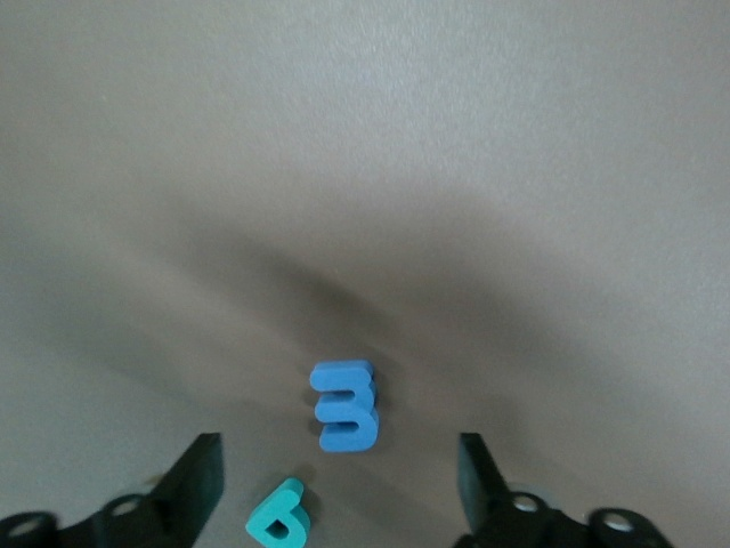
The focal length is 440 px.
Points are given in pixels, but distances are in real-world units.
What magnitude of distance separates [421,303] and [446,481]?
3.15 inches

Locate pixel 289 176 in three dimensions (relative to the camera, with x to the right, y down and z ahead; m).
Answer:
(-0.029, -0.037, 0.161)

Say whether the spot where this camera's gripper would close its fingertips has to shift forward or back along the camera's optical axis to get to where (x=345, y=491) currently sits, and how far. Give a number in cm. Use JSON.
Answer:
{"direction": "forward", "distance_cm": 2.8}

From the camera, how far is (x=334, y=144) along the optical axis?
157 millimetres

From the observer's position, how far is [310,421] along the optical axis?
0.186 m

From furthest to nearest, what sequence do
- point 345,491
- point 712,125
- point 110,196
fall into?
point 345,491 → point 110,196 → point 712,125

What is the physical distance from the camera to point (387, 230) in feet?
0.534

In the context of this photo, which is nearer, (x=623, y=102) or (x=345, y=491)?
(x=623, y=102)

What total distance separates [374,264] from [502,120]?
0.067m

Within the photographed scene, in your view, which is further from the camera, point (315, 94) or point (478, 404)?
point (478, 404)

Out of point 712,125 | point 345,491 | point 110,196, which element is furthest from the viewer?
point 345,491

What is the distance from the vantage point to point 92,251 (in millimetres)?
175

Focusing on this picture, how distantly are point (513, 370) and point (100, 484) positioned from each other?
7.59 inches

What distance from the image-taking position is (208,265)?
172mm

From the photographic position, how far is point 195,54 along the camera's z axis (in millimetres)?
153

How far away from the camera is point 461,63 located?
0.482 feet

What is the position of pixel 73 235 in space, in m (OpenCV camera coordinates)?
(-0.117, -0.017, 0.174)

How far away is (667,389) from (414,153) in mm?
133

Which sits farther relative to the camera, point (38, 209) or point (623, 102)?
point (38, 209)

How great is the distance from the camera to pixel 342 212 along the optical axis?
0.163 metres

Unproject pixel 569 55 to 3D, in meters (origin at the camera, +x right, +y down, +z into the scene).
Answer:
(0.066, -0.073, 0.144)

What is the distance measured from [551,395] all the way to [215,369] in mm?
137

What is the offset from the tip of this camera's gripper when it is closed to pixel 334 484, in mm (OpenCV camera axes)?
(-4, 28, 28)

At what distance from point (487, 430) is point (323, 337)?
7.7cm

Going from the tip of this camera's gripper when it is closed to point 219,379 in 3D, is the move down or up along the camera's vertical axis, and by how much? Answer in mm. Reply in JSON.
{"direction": "up", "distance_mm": 20}

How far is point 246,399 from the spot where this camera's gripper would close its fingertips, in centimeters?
4.7

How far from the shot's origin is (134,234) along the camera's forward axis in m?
0.172
